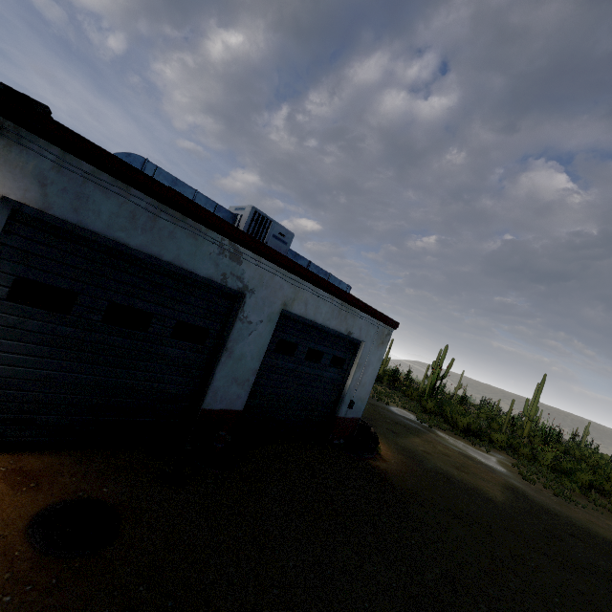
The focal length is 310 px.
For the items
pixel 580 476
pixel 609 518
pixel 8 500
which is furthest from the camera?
pixel 580 476

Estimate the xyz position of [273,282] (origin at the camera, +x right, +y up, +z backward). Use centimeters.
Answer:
(-70, 49, -646)

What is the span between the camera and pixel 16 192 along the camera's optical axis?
3604 millimetres

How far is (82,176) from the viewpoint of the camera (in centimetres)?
396

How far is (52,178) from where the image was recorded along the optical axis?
379 centimetres

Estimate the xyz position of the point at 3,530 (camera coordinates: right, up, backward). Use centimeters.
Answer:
(-313, -232, -317)

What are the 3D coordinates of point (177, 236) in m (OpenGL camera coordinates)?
(-2.08, 1.12, -4.94)

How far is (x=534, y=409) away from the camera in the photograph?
41906mm

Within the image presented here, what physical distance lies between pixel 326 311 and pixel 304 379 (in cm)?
190

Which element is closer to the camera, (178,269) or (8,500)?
(8,500)

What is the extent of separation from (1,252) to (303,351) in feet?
18.9

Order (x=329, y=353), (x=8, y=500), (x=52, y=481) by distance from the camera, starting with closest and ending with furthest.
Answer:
(x=8, y=500) < (x=52, y=481) < (x=329, y=353)

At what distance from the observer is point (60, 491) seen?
391 cm

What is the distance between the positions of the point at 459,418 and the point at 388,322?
1915 cm

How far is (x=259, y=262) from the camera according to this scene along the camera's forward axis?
612 cm

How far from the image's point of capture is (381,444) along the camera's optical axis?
466 inches

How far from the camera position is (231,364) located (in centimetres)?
621

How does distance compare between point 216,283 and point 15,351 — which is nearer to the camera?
point 15,351

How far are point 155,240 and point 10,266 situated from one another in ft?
5.63

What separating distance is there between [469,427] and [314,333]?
73.8ft

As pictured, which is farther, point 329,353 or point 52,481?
point 329,353

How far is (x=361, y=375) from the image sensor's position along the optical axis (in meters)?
9.64

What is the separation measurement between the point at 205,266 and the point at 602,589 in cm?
1162
